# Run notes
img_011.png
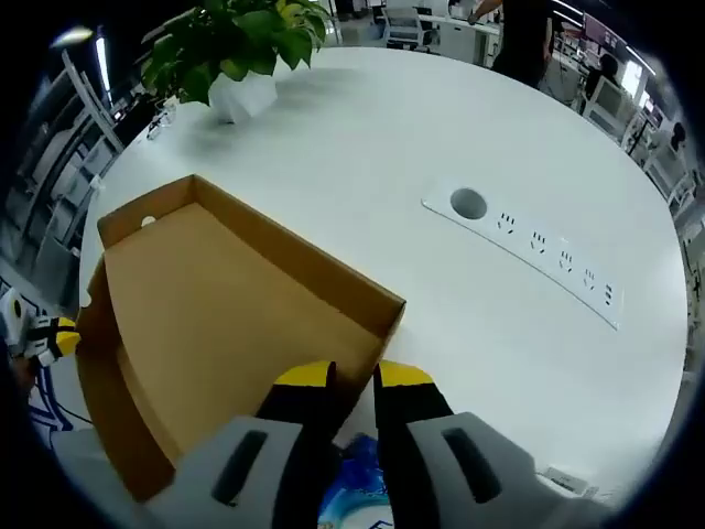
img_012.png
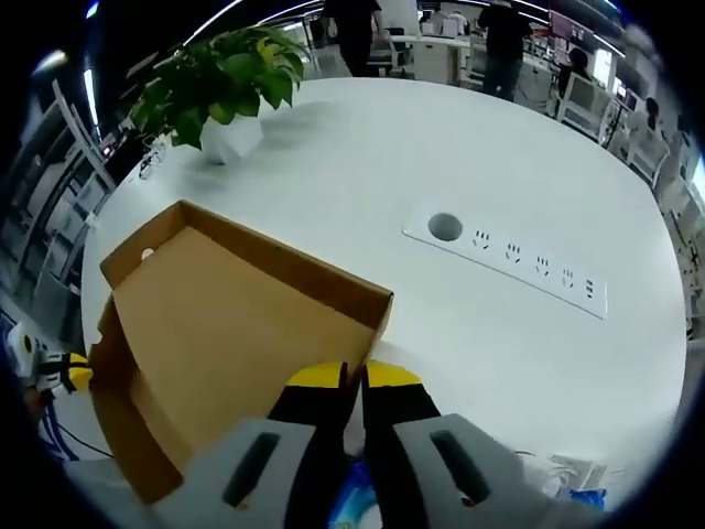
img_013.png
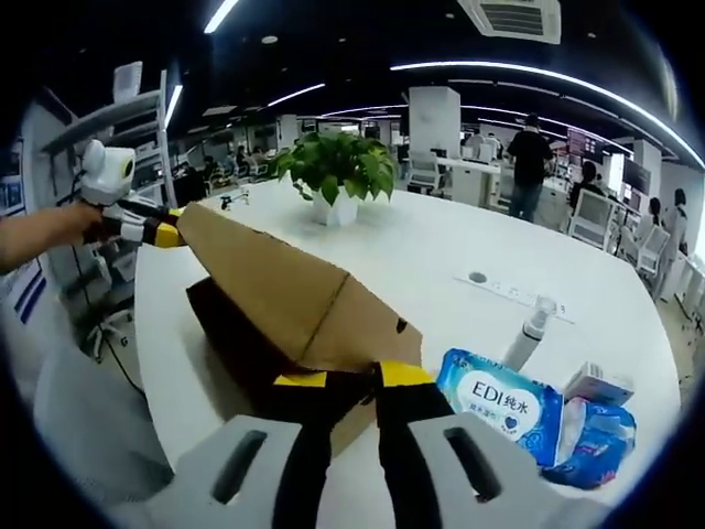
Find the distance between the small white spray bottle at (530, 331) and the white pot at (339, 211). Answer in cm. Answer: 59.8 centimeters
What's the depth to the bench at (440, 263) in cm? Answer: 49.7 centimeters
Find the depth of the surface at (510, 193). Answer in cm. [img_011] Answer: 21.4 centimeters
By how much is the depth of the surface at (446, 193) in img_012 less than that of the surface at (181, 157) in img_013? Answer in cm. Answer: 427.7 centimeters
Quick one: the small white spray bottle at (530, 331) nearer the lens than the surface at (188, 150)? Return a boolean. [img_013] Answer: True
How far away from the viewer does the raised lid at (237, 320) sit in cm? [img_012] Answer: 16.1 centimeters
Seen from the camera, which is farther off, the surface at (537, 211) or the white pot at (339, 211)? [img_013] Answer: The surface at (537, 211)
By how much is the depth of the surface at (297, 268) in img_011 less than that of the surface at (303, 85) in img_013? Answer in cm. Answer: 408.4 centimeters
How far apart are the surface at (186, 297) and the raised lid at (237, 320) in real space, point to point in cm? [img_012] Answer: 6.9 centimeters
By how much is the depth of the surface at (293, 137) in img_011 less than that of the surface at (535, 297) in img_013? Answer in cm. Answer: 5.5 centimeters
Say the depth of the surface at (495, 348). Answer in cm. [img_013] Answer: 27.8 centimeters
